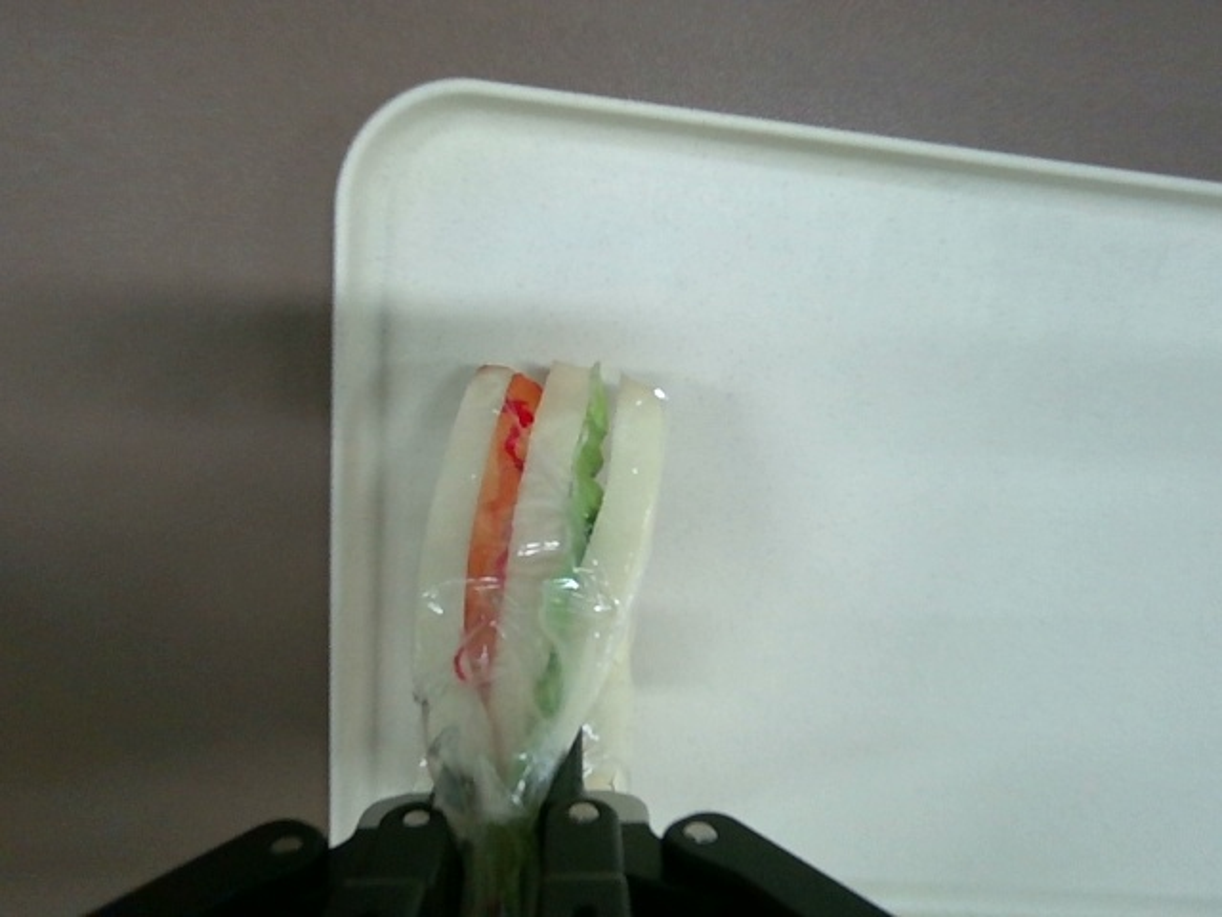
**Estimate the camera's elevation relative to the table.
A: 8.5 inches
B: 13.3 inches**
A

